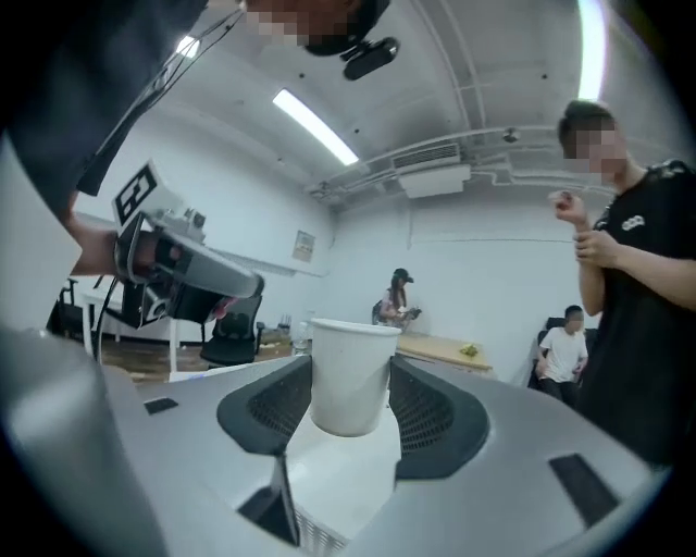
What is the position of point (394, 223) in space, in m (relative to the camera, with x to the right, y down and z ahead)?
(0.780, -0.941, 2.729)

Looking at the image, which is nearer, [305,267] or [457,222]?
[457,222]

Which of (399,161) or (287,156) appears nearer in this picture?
(399,161)

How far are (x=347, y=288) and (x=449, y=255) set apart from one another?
71.71 inches

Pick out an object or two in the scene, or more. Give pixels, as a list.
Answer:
- upright white cup (349, 374)

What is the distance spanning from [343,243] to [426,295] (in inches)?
76.90

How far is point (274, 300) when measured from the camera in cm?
269.4

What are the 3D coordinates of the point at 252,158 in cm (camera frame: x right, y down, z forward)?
(-159.6, -198.7, 215.9)

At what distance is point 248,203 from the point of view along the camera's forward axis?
2236 mm

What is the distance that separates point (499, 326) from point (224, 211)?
3.998 metres

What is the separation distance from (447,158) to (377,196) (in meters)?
1.528

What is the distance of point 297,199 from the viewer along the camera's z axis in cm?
288.4

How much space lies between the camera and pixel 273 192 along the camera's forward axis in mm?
2519

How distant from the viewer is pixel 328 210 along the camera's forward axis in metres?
3.491

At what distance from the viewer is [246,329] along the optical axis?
1.546 m

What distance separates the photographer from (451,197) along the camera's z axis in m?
2.168

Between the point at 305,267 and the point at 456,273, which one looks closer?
the point at 456,273

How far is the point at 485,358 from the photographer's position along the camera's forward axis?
108.1 cm
